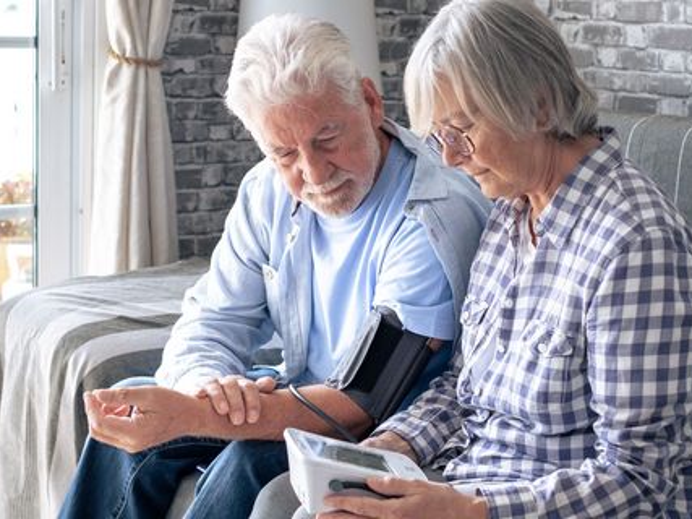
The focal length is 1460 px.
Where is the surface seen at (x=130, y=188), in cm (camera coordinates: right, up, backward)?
(-49, 16, -328)

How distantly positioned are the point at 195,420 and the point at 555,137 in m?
0.65

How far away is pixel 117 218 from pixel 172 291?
0.34m

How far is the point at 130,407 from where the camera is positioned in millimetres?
2082

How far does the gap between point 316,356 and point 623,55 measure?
1.16m

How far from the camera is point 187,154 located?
3.52 meters

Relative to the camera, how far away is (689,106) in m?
2.88

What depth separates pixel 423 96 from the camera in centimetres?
182

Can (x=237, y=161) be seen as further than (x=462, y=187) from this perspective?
Yes

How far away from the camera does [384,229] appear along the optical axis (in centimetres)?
214

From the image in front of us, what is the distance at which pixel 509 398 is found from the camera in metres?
1.83

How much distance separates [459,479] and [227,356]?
1.73ft

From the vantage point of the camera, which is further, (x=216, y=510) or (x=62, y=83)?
(x=62, y=83)

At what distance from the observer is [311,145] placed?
210 cm

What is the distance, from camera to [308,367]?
227cm

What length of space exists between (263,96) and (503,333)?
52cm

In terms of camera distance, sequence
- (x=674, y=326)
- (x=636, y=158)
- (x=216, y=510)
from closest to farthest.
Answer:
1. (x=674, y=326)
2. (x=216, y=510)
3. (x=636, y=158)

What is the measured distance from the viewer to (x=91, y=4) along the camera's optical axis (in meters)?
3.35

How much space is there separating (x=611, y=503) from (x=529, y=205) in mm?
415

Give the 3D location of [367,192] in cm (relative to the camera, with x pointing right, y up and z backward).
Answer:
(3, 10, -216)

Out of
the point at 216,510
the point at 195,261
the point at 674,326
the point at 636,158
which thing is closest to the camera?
the point at 674,326

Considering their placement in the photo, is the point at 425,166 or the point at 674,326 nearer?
the point at 674,326

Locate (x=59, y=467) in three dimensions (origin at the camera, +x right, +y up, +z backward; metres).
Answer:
(-0.51, -0.37, -2.57)
